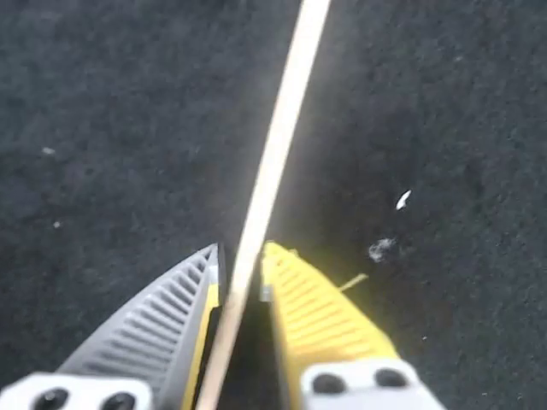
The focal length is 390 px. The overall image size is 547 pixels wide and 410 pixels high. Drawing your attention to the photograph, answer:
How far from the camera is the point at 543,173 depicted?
0.459 ft

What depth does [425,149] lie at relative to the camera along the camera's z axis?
0.132 m

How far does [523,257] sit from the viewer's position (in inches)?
5.84

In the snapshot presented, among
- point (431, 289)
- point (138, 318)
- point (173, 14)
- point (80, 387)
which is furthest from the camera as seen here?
point (431, 289)

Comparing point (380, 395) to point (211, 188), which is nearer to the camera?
point (380, 395)

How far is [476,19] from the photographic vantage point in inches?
4.81

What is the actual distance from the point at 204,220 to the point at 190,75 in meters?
0.049

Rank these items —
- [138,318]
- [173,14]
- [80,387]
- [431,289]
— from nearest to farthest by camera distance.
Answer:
[80,387]
[138,318]
[173,14]
[431,289]

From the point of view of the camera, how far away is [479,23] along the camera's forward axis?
12.3cm

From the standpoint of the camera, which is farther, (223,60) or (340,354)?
(223,60)

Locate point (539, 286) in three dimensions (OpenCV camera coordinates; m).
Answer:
(0.108, 0.034, 0.153)

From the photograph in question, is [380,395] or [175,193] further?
[175,193]

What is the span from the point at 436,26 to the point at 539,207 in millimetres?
77

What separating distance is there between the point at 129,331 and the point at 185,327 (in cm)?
1.3

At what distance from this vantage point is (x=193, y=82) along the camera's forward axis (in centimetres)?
12.6

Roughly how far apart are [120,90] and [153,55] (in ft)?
0.049

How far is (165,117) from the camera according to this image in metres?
0.128

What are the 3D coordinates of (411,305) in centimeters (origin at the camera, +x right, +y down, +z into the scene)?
(5.5, 4.0, 14.7)

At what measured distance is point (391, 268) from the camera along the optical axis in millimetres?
142

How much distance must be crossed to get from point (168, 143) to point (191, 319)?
2.41 inches

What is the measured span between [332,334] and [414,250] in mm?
65

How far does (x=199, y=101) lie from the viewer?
127 millimetres

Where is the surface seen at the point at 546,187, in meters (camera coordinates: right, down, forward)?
(0.102, -0.005, 0.141)
